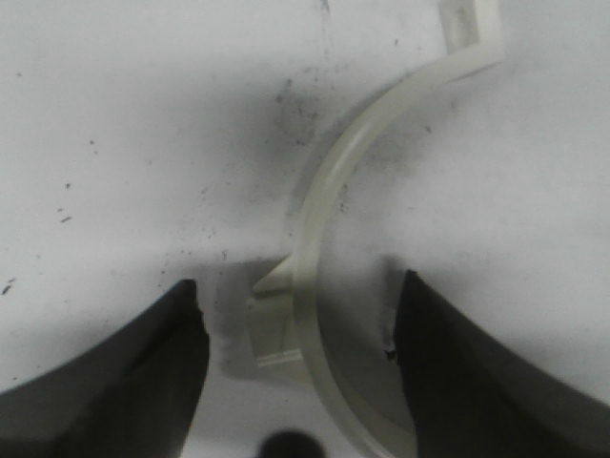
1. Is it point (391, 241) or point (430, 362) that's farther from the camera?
point (391, 241)
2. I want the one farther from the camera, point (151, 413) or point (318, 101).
Point (318, 101).
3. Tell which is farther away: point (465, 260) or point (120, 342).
Point (465, 260) is further.
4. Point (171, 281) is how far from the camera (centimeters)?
Its depth is about 13.3 cm.
